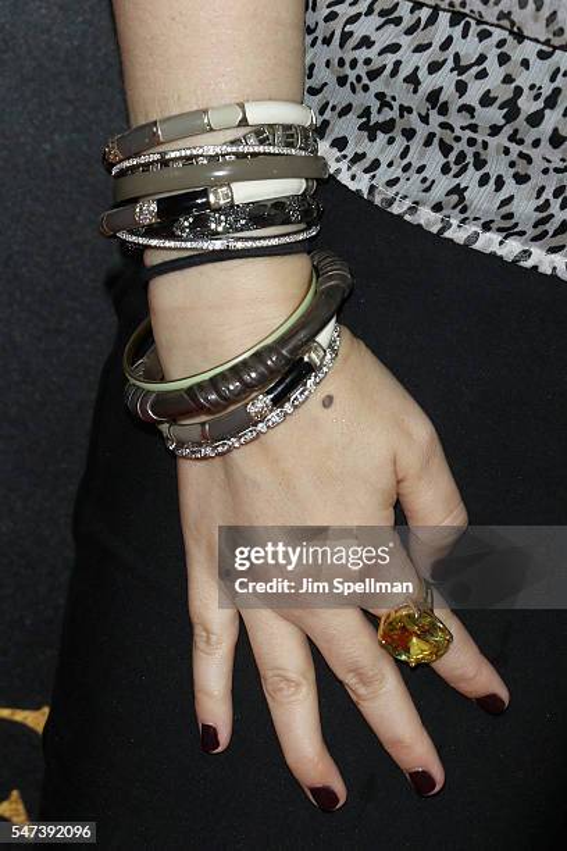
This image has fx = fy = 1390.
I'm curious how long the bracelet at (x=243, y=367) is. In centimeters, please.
Looks like 7.7 centimetres.
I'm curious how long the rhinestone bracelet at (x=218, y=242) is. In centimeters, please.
Looks like 6.2 centimetres.
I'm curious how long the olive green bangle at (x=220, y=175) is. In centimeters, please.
Looks like 6.6 centimetres.
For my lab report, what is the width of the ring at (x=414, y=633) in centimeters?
Somewhere near 2.4 centimetres.
